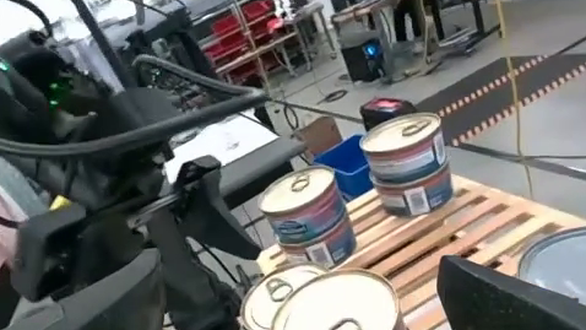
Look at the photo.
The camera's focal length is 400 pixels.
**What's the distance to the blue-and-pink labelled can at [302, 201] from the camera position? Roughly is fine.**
Around 387 millimeters

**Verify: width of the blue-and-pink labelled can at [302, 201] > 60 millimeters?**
Yep

